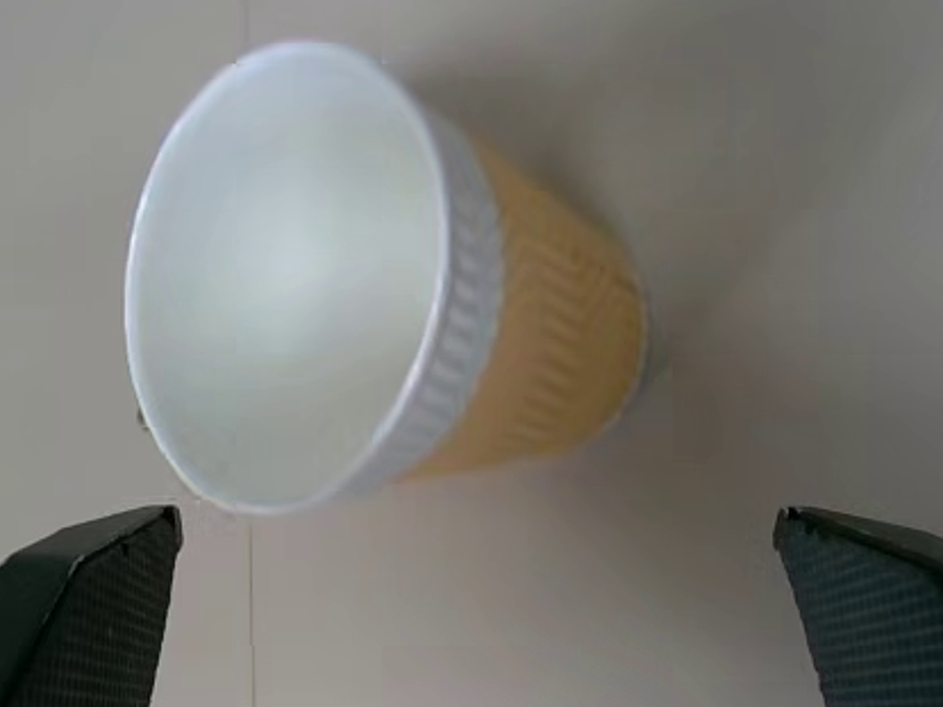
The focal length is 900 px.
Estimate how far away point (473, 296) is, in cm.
12.8
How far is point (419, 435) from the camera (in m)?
0.138
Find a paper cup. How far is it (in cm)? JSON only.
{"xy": [469, 321], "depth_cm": 12.8}
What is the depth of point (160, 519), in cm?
9.7
